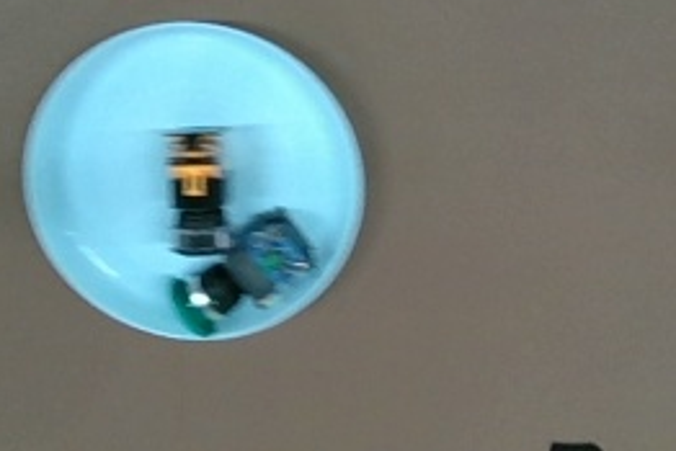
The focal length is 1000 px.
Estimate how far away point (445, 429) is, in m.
0.597
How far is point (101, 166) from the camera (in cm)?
56.3
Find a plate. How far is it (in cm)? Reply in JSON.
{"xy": [156, 81], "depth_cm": 54.9}
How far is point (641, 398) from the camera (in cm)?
58.7
